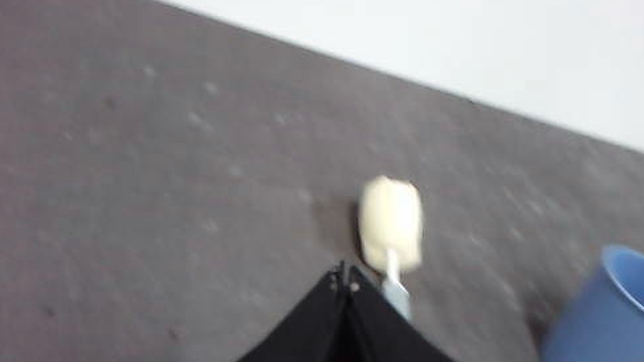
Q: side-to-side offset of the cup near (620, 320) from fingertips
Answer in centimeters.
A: right 20.1cm
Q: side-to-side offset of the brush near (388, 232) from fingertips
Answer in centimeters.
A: right 3.6cm
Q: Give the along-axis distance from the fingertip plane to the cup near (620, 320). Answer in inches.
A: 10.6in
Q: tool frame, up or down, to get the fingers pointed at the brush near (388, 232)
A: down
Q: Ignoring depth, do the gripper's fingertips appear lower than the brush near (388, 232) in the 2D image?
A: yes
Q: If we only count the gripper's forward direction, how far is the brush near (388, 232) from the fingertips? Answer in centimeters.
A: 33.5cm
